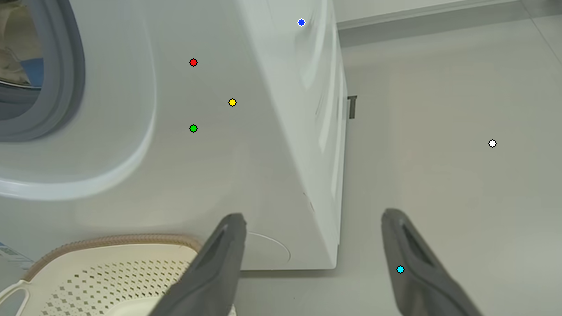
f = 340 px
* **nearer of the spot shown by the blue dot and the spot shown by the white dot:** spot shown by the blue dot
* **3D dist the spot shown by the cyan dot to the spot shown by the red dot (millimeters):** 212
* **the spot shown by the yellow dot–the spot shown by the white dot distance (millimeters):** 505
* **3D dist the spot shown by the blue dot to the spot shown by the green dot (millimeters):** 154
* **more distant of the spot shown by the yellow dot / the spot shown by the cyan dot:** spot shown by the yellow dot
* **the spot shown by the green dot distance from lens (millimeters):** 299
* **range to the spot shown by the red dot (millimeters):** 250
